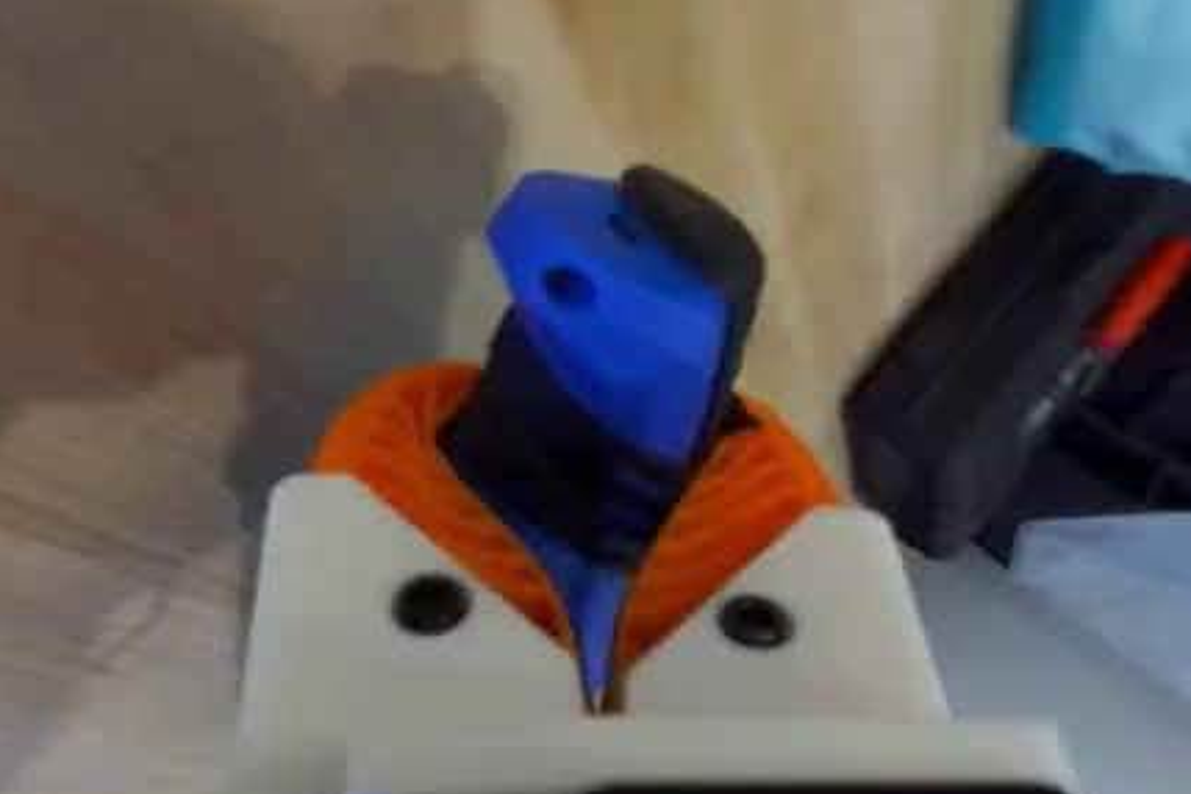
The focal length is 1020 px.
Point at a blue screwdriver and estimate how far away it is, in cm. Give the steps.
Location: (612, 359)
Endpoints: (469, 397), (702, 459)
Apparent span = sqrt((702 - 469)^2 + (459 - 397)^2) = 241 px
Physical span: about 3.9 cm
Distance from the camera = focal length * physical span / apparent span = 1020 * 3.9 / 241 = 16.5 cm
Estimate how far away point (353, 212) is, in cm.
18.7
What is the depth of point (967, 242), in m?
0.484
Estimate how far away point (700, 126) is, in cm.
25.7
